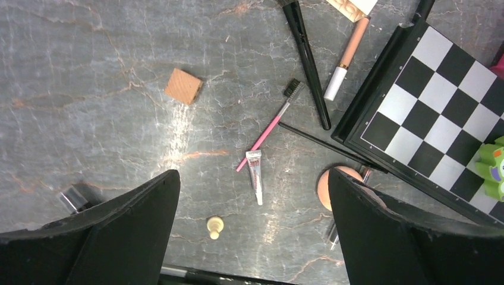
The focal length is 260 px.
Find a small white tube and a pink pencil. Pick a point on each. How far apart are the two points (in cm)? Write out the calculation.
Small white tube: at (340, 72), depth ≈ 30.2 cm
Pink pencil: at (295, 87), depth ≈ 30.7 cm
Offset in the image plane ≈ 5.5 cm
Depth offset = 30.7 − 30.2 = 0.5 cm
Straight-line distance = √(offset in the image plane² + depth offset²) = √(5.5² + 0.5²) = 5.5 cm
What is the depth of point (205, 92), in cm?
30.1
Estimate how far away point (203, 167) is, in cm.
31.8
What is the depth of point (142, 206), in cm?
10.0
